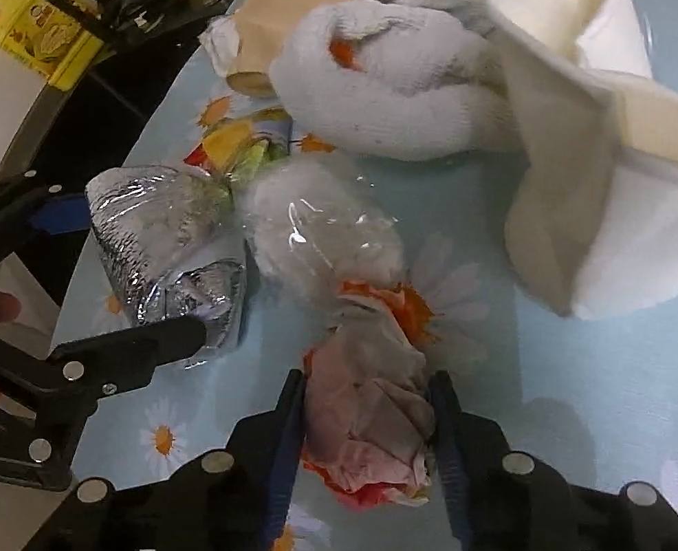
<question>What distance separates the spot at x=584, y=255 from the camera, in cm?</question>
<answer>It's about 7.0 centimetres away.</answer>
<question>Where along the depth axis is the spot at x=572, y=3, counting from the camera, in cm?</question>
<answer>Somewhere near 7.7 centimetres.</answer>
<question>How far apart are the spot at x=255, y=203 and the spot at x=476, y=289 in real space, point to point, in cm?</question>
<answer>It's about 7.9 centimetres.</answer>
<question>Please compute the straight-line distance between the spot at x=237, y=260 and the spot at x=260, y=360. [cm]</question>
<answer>Looks like 4.2 centimetres.</answer>
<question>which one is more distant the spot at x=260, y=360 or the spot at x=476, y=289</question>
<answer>The spot at x=260, y=360 sits farther back.</answer>
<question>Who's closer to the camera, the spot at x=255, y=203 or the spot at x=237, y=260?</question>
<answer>Looks like the spot at x=255, y=203.</answer>
